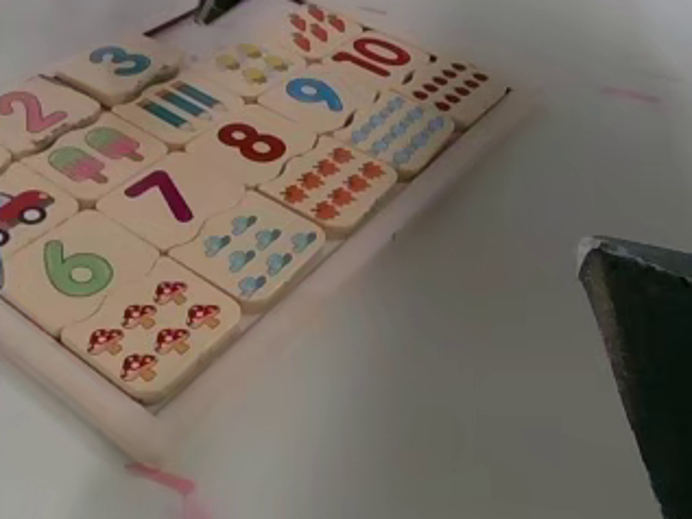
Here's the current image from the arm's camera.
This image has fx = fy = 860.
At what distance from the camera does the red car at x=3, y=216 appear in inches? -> 8.4 in
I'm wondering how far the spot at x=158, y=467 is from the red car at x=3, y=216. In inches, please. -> 3.2 in
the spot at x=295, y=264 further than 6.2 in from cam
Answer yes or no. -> yes
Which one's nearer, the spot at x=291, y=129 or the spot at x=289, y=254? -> the spot at x=289, y=254
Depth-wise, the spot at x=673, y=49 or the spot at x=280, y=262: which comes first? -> the spot at x=280, y=262
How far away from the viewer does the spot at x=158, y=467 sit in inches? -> 6.9 in
